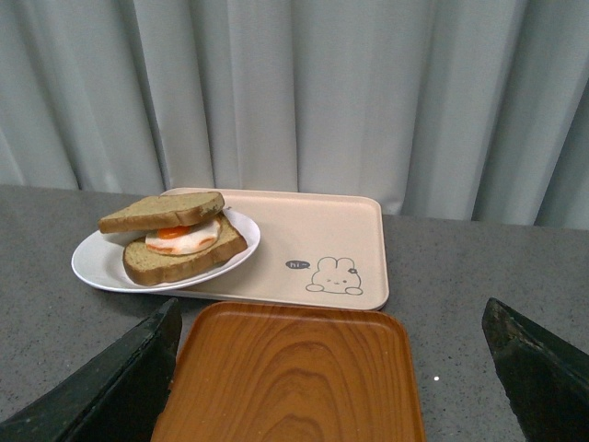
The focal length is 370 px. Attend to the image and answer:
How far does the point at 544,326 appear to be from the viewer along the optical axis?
0.388 meters

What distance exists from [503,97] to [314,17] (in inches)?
11.45

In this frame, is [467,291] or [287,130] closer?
[467,291]

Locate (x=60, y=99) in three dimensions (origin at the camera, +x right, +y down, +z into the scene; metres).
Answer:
(-0.392, -0.209, 0.605)

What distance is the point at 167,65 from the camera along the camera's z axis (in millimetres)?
523

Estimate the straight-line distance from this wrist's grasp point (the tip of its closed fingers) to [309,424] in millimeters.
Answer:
244

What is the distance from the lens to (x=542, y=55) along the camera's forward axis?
473mm

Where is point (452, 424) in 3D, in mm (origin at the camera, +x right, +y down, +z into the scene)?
(130, 165, 300)

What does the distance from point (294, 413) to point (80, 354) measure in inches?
8.91

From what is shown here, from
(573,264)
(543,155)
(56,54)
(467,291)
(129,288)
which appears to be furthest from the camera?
(56,54)

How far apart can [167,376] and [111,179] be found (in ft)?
2.151

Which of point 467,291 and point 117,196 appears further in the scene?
point 117,196

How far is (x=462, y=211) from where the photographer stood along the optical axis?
58.6cm

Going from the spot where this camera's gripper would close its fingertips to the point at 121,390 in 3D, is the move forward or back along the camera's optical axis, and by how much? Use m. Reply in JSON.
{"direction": "back", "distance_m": 0.030}

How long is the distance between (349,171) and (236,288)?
27.1 centimetres

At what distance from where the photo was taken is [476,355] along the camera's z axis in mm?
357

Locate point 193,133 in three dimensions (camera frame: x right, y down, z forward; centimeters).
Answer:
(-16.2, -14.7, 58.4)

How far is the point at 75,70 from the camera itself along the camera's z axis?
1.820 feet

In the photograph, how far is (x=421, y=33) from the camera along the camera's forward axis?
0.474 metres

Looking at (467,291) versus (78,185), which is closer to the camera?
(467,291)

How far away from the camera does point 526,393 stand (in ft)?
0.268

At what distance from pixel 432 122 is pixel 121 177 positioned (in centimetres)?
52.7

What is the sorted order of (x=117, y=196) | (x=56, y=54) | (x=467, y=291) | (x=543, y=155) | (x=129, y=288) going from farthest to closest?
(x=117, y=196) → (x=56, y=54) → (x=543, y=155) → (x=467, y=291) → (x=129, y=288)

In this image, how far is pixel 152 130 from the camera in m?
0.611

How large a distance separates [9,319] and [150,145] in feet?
1.073

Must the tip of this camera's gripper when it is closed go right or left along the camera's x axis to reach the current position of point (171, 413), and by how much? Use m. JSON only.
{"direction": "left", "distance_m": 0.113}

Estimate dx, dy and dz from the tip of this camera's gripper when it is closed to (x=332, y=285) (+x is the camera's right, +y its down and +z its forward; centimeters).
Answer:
(3.7, 5.1, 34.4)
